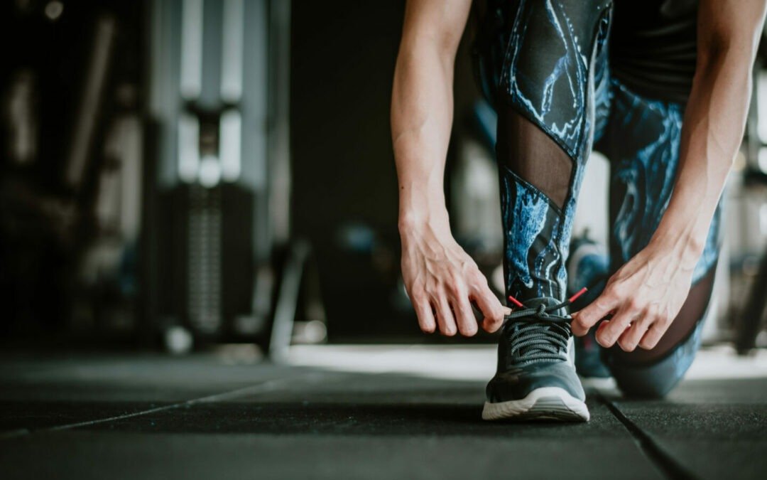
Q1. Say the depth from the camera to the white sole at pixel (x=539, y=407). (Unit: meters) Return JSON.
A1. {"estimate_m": 1.064}

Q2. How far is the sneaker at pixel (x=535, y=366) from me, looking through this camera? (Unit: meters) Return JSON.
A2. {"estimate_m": 1.096}

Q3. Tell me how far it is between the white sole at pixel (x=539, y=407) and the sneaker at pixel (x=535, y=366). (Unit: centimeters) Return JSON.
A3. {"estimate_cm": 4.8}

